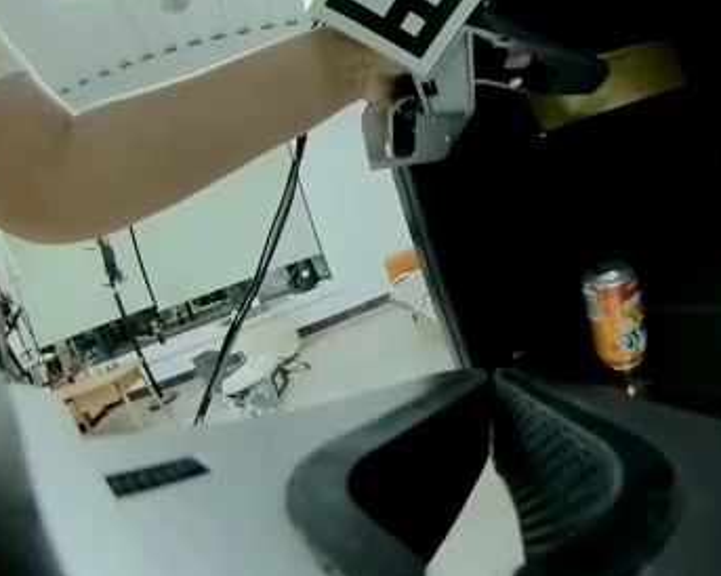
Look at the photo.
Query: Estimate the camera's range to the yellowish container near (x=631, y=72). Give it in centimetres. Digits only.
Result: 14.2
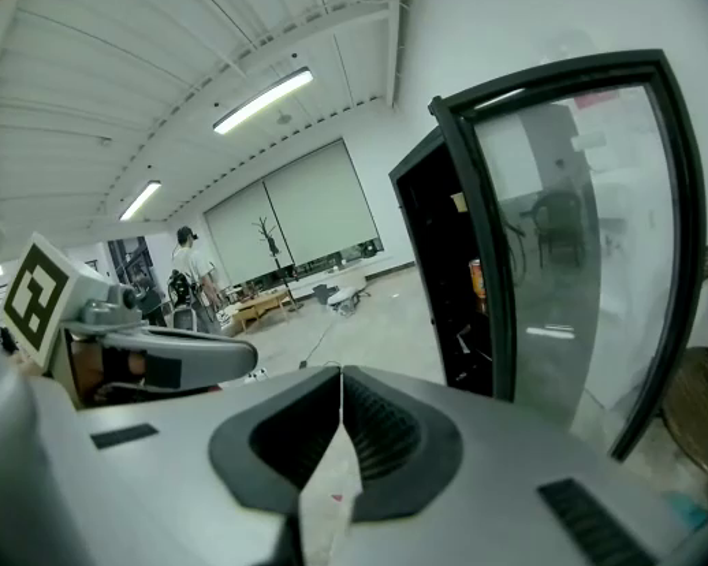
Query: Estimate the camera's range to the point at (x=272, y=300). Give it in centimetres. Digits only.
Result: 290.8
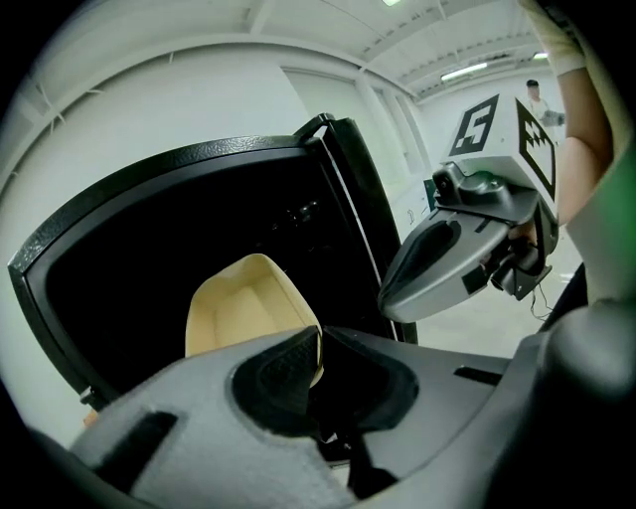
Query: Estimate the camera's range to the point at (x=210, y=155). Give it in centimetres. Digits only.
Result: 8.9
